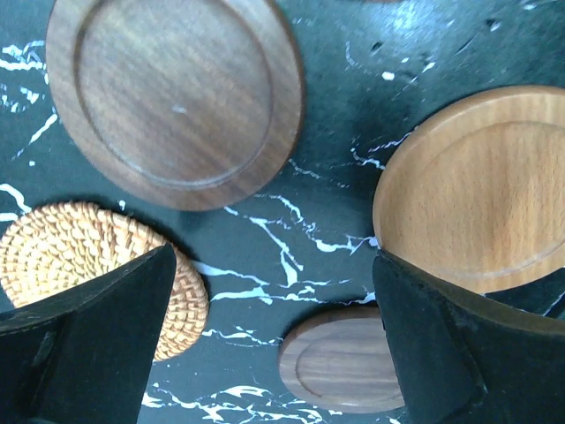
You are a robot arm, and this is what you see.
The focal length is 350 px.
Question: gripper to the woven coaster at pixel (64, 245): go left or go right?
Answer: left

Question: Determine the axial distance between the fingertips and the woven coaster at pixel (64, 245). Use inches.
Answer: 0.3

